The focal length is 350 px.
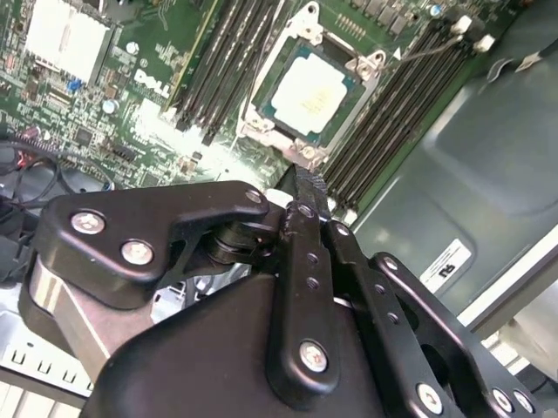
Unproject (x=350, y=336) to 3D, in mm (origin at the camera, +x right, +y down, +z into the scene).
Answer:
(18, 32, 85)

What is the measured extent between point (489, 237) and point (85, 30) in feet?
0.892

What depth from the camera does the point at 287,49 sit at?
237mm

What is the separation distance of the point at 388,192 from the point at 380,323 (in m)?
0.206

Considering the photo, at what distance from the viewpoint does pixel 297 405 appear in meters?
0.060

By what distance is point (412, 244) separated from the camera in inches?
8.52

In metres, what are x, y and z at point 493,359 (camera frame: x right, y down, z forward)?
(0.061, 0.043, 0.096)

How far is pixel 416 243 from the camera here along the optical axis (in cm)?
21.3

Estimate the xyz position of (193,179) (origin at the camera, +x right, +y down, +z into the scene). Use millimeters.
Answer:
(-69, -22, 280)

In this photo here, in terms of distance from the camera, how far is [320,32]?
0.753 ft

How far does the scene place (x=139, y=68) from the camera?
244 millimetres

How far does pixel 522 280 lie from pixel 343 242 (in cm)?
7.7

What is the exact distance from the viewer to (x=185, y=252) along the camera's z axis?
0.100 meters

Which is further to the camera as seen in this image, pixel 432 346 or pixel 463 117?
pixel 463 117

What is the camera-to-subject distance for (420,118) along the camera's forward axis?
0.257 m

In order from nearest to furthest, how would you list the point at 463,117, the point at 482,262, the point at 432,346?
the point at 432,346, the point at 482,262, the point at 463,117

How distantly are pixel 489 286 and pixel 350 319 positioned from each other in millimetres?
83

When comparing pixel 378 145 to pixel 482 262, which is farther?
pixel 378 145

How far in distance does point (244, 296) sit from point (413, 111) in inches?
8.83

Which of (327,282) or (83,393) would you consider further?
(83,393)

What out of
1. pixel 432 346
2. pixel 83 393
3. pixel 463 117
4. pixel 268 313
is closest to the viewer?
pixel 268 313

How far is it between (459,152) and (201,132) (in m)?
0.174

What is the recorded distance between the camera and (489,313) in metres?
0.144
